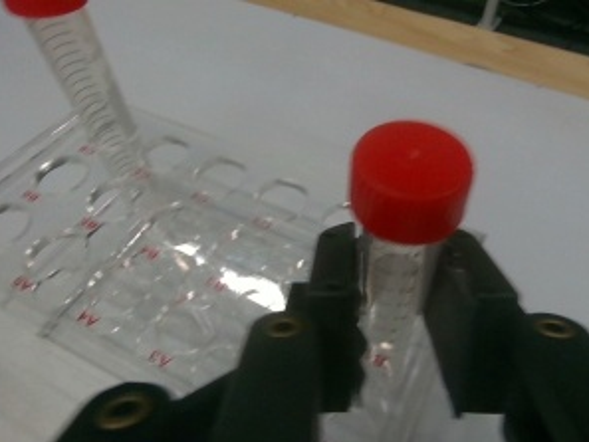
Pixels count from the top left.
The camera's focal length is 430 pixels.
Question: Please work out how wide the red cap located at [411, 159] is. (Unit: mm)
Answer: 16 mm

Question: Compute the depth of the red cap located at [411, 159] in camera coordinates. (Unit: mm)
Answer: 61 mm

